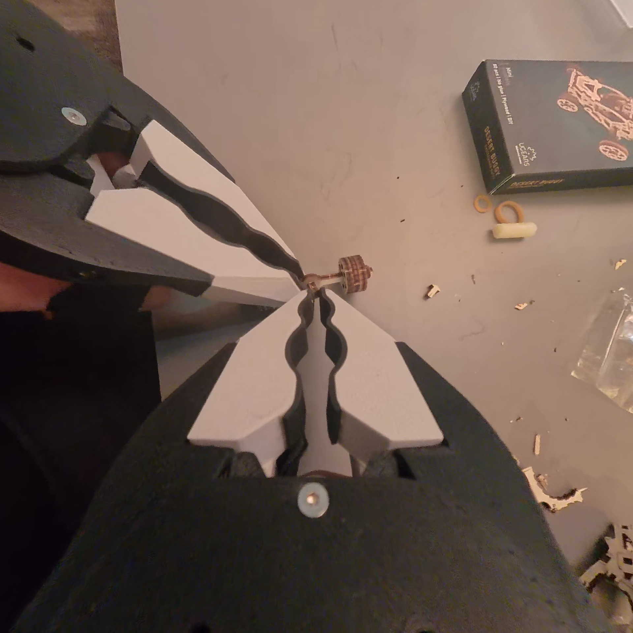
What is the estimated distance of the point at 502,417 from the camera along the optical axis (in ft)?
0.546

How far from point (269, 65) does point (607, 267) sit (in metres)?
0.291

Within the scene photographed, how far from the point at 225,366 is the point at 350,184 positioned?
159mm

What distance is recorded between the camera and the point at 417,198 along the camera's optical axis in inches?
7.48

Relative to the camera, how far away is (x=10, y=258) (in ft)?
0.232

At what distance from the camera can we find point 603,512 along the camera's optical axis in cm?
16.1

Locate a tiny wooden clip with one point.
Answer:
(312, 284)

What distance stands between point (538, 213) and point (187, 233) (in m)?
0.239

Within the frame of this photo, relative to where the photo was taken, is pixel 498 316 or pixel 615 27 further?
pixel 615 27

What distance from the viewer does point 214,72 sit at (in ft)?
0.630

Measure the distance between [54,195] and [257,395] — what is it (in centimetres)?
7.9

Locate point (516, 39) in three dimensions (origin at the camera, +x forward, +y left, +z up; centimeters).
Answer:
(22.8, -17.2, 23.8)

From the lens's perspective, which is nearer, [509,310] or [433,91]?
[509,310]

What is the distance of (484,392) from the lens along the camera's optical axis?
0.168 m

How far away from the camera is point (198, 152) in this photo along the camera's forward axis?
0.122 metres

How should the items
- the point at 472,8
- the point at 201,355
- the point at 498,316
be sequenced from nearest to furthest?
1. the point at 201,355
2. the point at 498,316
3. the point at 472,8

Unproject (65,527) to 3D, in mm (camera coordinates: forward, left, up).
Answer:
(132, 124, -105)

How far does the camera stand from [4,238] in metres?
0.065
